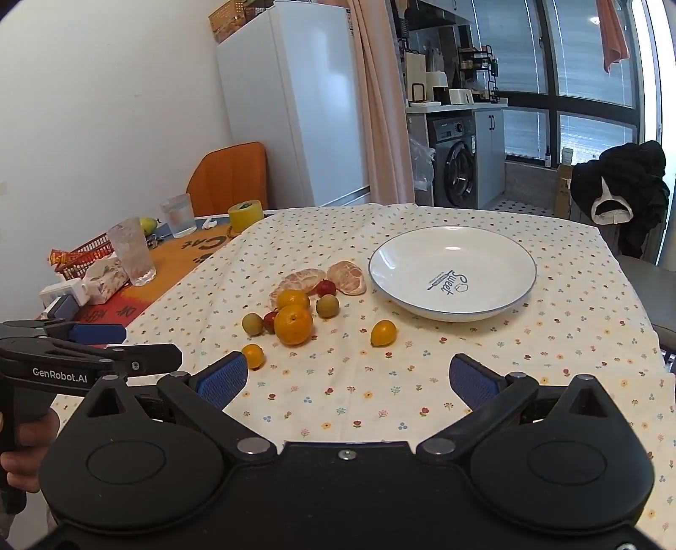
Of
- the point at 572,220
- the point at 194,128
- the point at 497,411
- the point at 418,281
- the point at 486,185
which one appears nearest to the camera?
the point at 497,411

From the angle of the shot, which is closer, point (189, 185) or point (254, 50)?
point (254, 50)

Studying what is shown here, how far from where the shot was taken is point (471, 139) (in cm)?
191.6

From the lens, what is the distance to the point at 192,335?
380 millimetres

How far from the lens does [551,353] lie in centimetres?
26.1

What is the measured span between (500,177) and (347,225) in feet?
7.846

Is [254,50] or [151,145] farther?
[151,145]

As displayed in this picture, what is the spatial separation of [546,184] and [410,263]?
8.385 feet

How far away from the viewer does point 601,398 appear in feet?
0.200

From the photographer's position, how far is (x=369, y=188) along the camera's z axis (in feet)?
4.566

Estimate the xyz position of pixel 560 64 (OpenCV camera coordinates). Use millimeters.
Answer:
(1748, -1772, 1672)

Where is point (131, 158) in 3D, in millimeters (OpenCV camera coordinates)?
(-940, -529, 1062)

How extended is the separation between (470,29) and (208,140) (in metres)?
2.554

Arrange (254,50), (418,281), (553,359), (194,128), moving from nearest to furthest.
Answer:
(553,359)
(418,281)
(254,50)
(194,128)

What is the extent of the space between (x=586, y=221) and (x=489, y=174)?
146.0 centimetres

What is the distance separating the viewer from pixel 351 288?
1.314 ft

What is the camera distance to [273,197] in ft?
4.339

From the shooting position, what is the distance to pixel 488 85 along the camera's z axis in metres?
2.168

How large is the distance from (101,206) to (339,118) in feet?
3.557

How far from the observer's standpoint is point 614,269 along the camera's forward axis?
0.347 m

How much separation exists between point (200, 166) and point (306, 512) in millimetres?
1549

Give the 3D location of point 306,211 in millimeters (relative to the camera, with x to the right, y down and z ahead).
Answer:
(-96, -159, 720)

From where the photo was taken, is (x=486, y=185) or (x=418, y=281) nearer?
(x=418, y=281)
